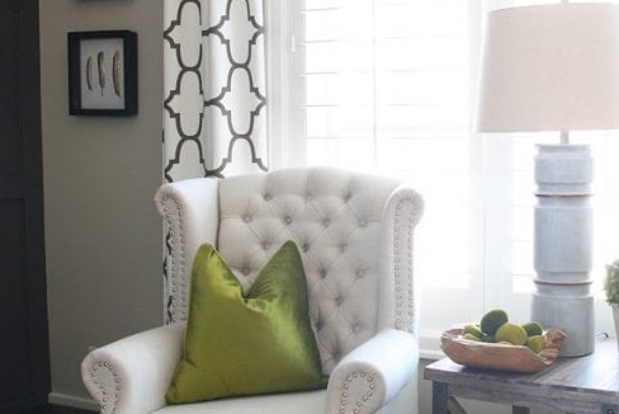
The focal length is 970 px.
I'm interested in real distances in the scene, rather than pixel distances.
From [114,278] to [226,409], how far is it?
144cm

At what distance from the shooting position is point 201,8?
131 inches

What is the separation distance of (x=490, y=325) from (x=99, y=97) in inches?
79.2

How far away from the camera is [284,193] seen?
3.03 m

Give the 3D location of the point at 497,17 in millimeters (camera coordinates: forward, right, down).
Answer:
(2335, 460, -464)

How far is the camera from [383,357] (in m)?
2.43

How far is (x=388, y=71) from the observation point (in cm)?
309

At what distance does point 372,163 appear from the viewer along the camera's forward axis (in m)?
3.16

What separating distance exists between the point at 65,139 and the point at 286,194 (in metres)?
1.33

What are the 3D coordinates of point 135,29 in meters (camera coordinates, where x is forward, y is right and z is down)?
(3.74, -0.64, -0.66)

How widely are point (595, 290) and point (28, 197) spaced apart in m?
2.27

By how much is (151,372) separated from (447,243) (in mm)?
979

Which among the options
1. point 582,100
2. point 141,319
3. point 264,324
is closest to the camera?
point 582,100

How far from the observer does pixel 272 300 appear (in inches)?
108

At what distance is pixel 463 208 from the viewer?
300cm

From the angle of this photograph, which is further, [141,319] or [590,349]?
[141,319]

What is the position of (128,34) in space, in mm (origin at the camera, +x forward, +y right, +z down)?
(3707, -661, -637)

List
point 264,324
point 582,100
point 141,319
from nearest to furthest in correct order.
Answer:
point 582,100 → point 264,324 → point 141,319

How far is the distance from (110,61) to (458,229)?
5.13 feet

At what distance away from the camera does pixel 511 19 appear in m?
2.30

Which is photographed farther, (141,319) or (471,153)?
(141,319)

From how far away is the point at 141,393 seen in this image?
2.61 m

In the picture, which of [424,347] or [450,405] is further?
[424,347]
